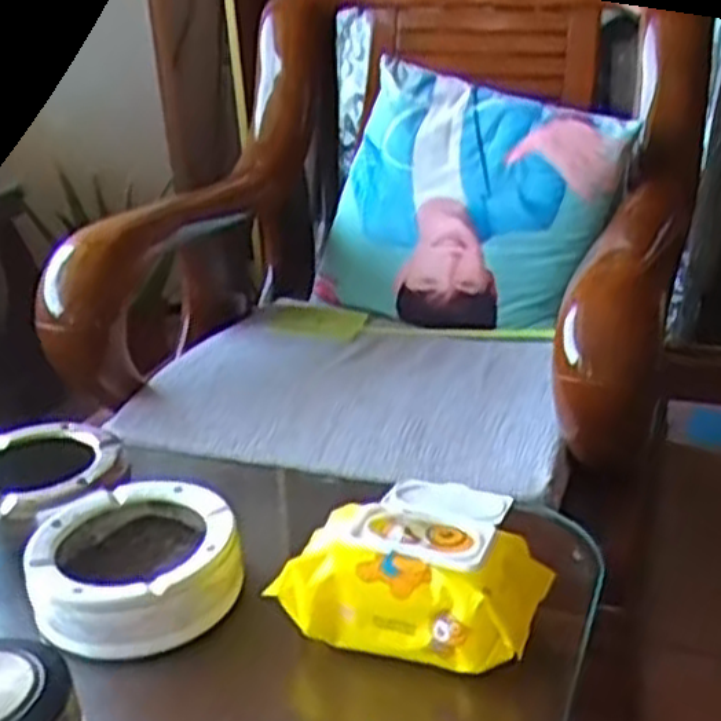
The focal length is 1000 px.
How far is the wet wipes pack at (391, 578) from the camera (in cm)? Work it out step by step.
Edges: (268, 584), (529, 638)
True size: about 18.2 cm
Apparent size = sqrt((529 - 268)^2 + (638 - 584)^2) = 267 px
Depth = focal length * true size / apparent size = 1000 * 18.2 / 267 = 68.2 cm
